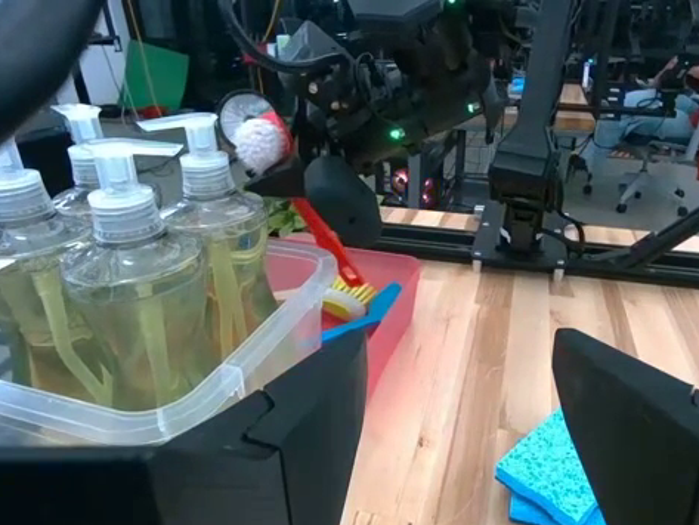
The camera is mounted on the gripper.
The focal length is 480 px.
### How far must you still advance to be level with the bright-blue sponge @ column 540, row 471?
The bright-blue sponge @ column 540, row 471 is 15.8 centimetres ahead.

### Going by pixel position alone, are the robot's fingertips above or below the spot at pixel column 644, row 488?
In the 2D image, the robot's fingertips are above the spot at pixel column 644, row 488.

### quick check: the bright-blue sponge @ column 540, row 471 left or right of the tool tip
Right, no doubt.

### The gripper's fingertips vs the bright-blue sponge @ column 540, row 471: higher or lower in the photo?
The gripper's fingertips are higher in the photo.

